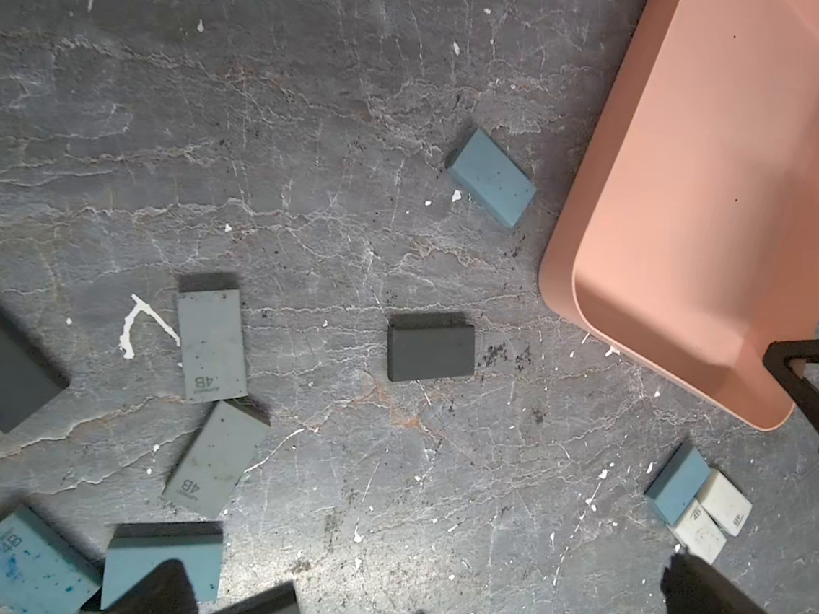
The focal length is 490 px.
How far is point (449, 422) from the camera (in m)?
0.255
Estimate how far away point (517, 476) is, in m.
0.272
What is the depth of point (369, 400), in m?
0.240
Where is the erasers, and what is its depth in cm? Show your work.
Location: (429, 358)
Edge pixels: (387, 348), (475, 343)
Size in the image = √((475 - 387)² + (348 - 343)²) = 88 px
Physical size ≈ 4.5 cm
Distance = focal length × physical size / size in the image = 490 × 4.5 / 88 = 25.1 cm
